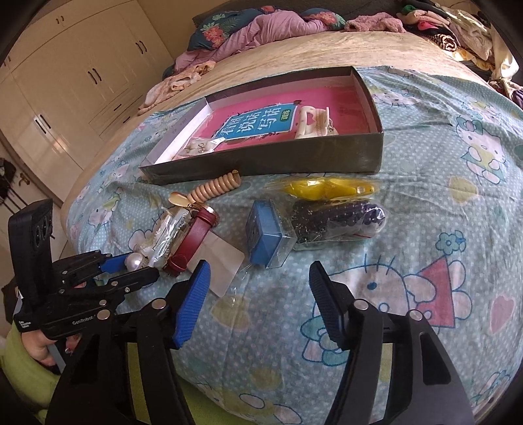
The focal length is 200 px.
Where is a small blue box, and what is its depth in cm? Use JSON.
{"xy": [271, 239], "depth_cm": 12.6}
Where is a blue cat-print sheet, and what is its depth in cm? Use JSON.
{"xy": [267, 323], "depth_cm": 12.5}
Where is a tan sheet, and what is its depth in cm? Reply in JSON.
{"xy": [351, 53], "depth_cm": 41.4}
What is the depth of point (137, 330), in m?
0.054
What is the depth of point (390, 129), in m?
0.178
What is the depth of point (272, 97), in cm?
31.3
